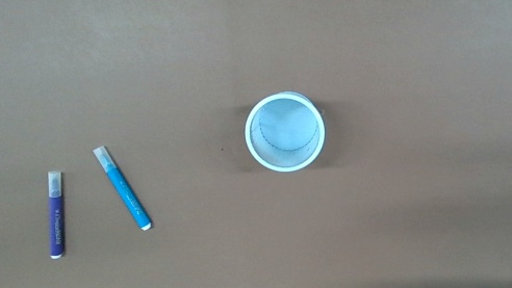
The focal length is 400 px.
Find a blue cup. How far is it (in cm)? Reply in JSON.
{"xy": [285, 132], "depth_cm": 54.7}
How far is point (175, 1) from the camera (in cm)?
51.1
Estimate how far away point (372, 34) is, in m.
0.52
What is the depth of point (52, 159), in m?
0.56
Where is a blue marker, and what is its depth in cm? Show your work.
Location: (122, 188)
Opposite edges: (98, 148), (148, 228)
Size in pixels = √((148 - 98)² + (228 - 148)²) = 94 px
Real size ≈ 13.2 cm
Depth = focal length · real size / size in pixels = 400 · 13.2 / 94 = 56.2 cm
